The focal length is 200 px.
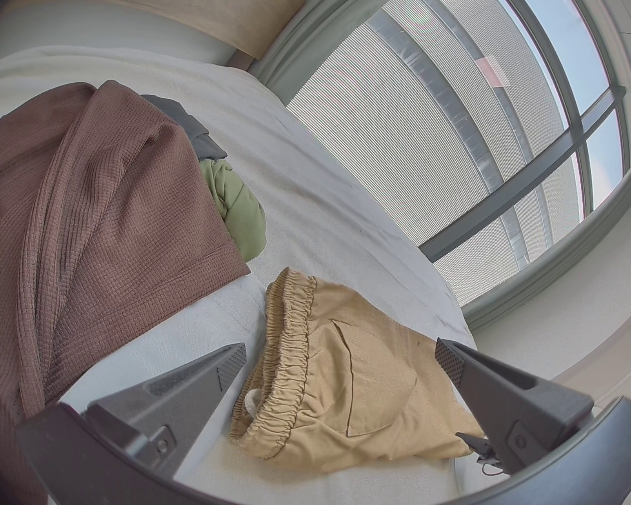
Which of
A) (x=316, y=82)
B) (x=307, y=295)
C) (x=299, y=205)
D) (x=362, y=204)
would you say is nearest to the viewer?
(x=307, y=295)

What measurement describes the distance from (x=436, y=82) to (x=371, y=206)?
0.837 metres

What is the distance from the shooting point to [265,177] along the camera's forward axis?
350 millimetres

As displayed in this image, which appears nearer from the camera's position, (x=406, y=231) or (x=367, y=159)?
(x=367, y=159)

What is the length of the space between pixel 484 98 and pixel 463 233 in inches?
35.17

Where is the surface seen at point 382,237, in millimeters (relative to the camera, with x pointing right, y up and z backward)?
(240, 54, -697)

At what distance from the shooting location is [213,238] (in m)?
0.165

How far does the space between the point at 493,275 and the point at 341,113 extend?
170.4cm

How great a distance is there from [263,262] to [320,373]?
14.6 cm

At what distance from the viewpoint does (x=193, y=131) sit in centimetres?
19.2

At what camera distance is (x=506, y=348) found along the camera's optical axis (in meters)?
1.230

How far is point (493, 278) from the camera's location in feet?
4.364

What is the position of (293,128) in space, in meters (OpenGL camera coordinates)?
(-0.094, 0.491, -0.724)

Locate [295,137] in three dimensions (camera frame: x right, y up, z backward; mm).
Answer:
(-77, 403, -651)

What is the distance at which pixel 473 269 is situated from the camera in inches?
52.44

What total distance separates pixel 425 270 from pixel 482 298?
991 millimetres

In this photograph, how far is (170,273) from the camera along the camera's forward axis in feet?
0.405

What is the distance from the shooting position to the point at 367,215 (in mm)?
707

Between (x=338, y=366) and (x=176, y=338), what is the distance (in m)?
0.123

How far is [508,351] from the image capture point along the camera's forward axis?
119.9 cm

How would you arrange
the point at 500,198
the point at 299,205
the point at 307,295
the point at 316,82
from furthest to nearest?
the point at 500,198 > the point at 316,82 > the point at 299,205 > the point at 307,295

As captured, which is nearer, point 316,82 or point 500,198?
point 316,82

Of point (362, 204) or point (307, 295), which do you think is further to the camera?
point (362, 204)
